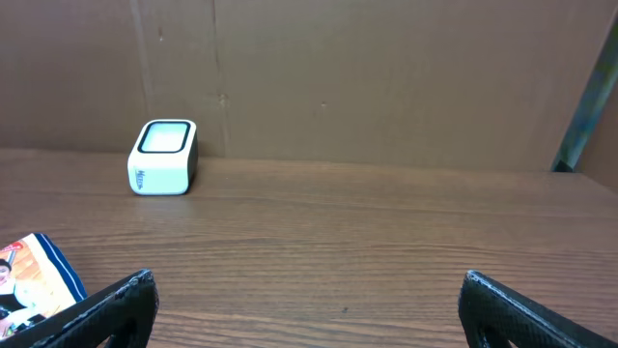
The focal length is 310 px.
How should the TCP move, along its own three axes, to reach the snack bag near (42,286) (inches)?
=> 9.3 in to the left, 5.4 in down and 5.3 in forward
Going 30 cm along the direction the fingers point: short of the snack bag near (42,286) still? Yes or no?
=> No
